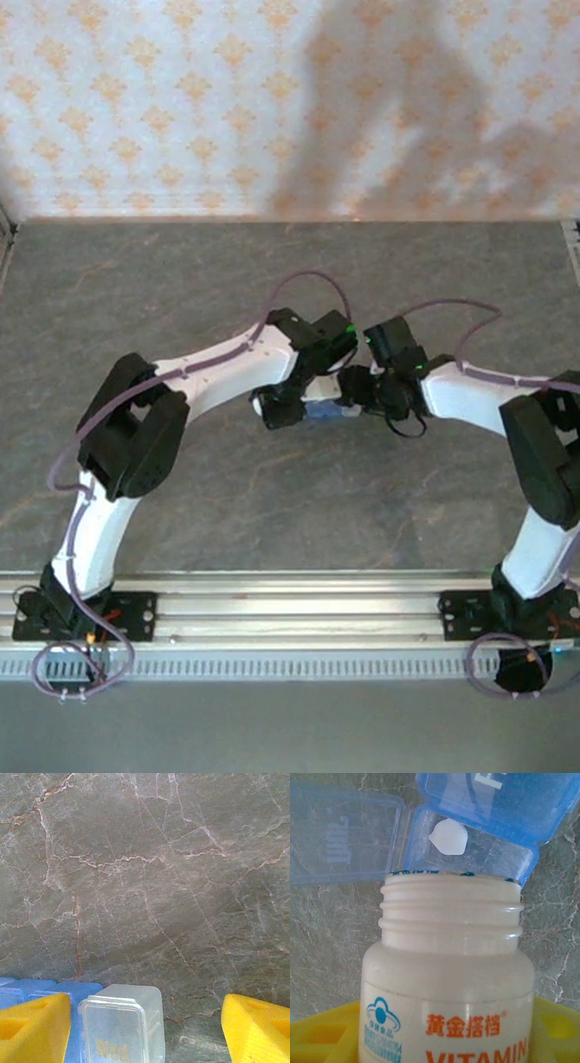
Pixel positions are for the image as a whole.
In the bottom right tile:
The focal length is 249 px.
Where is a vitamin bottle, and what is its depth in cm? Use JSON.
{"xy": [448, 969], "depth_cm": 5.8}
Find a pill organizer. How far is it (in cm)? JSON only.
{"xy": [511, 798], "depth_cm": 6.3}
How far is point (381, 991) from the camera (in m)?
0.06
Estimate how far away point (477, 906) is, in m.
0.06
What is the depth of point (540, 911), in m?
0.10
